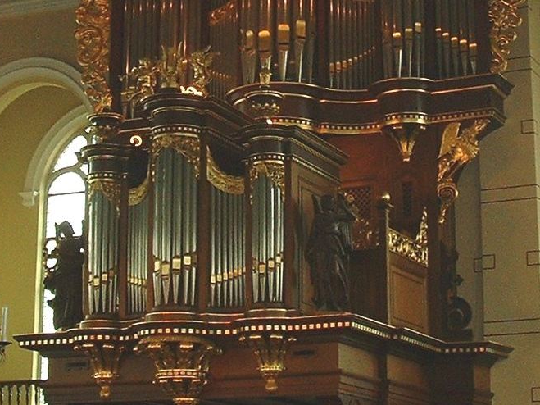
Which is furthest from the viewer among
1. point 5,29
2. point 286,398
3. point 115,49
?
point 5,29

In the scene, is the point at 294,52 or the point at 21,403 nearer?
the point at 294,52

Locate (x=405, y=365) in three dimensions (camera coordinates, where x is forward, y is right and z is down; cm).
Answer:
(1301, 120, 144)

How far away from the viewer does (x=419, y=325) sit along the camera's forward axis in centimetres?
1342

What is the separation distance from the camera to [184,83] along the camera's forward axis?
45.4 ft

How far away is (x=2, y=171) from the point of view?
20.1m

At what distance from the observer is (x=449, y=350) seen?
13326 mm

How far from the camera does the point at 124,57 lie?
1509cm

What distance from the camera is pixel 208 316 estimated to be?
1210 cm

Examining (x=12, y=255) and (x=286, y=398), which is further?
(x=12, y=255)

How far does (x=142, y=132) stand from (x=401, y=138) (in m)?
2.38

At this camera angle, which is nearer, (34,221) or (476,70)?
(476,70)

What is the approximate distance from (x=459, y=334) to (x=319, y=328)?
243 cm

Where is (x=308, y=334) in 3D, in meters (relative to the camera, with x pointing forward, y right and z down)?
(11.86, 0.31, 1.06)

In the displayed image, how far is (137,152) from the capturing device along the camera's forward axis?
13.0 m

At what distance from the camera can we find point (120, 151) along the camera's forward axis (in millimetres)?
12953

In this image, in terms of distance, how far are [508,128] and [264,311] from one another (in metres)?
3.73

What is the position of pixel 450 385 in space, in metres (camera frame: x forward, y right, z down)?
(13.40, 1.64, 1.67)

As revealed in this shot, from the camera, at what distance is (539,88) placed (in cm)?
1451

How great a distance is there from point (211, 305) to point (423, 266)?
2385 mm

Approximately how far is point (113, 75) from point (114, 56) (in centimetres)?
22

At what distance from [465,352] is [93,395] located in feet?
11.0

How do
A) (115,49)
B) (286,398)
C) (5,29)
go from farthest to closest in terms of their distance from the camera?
1. (5,29)
2. (115,49)
3. (286,398)
